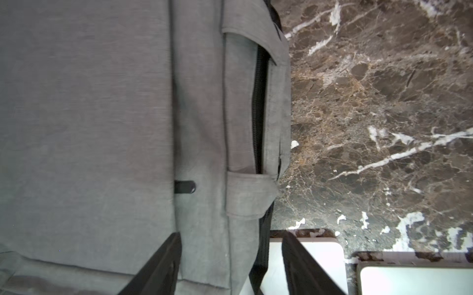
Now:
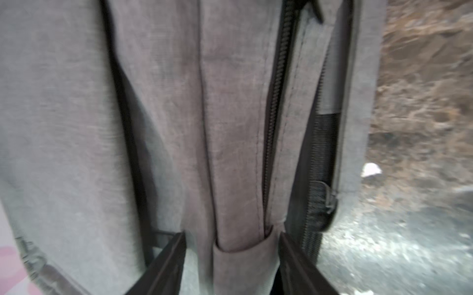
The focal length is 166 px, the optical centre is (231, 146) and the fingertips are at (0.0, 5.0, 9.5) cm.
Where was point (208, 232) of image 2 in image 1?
[223, 163]
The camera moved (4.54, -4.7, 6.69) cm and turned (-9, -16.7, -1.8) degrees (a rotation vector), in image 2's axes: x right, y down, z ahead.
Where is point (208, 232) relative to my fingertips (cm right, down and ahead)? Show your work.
In image 1: (223, 163)
Lens distortion: small
Without the rotation = (223, 163) rotated by (9, 16.7, 1.8) degrees = (272, 137)
Disparity in y = 137 - 232 = -95 px
Pixels from centre = 137 - 146 = -9 px
Depth = (focal length * move down - pixels from centre * move ahead) / disparity = (166 * (-4.7) - (-9) * 6.69) / (-95) = (-780.2 - (-60.21)) / (-95) = -719.99 / (-95) = 7.6 cm
Right of the camera ~ -1.0 cm
Down from the camera ~ 3.7 cm
Offset = (right, down, depth) - fingertips = (-1.0, 3.7, 7.6) - (0.0, 5.0, 9.5) = (-1.0, -1.3, -1.9) cm
Would the fingertips close on that exact spot? no
